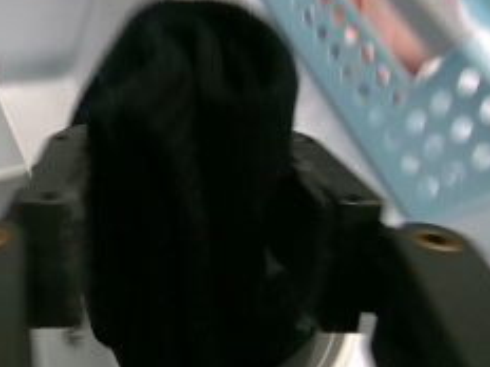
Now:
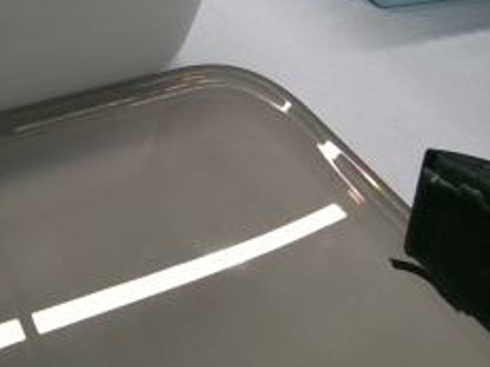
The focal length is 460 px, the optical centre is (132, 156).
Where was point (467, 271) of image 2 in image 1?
on the gripper
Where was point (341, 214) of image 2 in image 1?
out of view
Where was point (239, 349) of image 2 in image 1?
out of view
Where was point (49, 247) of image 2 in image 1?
out of view
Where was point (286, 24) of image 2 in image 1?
hidden
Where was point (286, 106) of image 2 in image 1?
out of view
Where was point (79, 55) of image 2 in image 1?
out of view
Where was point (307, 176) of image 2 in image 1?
out of view
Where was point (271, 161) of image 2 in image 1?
out of view
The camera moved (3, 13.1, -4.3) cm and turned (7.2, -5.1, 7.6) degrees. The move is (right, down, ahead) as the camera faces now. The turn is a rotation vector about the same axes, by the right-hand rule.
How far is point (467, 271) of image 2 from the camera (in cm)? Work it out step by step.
In image 1: it moves with the camera, so can't triangulate
Estimated depth ≈ 7.7 cm
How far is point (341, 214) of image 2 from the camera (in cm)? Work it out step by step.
In image 1: out of view, so can't triangulate
Estimated depth ≈ 15.6 cm
